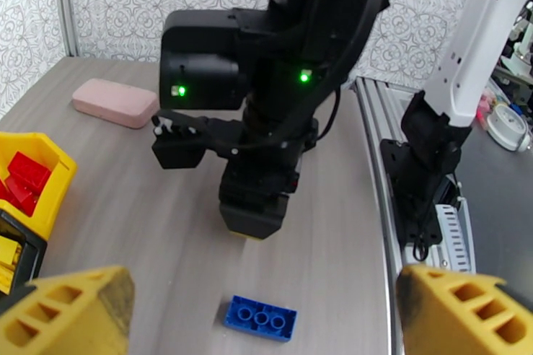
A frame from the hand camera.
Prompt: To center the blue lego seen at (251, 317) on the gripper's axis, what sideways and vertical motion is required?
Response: Shift 0.9 centimetres left and 17.7 centimetres down.

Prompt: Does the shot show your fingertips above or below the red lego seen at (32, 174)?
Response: The fingertips appear below the red lego seen at (32, 174) in the shot.

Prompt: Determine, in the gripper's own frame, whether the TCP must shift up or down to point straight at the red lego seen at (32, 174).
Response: It's down.

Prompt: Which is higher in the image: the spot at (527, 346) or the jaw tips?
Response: In the image, the jaw tips appear higher than the spot at (527, 346).

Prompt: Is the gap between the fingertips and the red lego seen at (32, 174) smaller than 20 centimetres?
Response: no

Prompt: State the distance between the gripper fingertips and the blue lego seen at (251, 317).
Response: It's 19.7 centimetres.

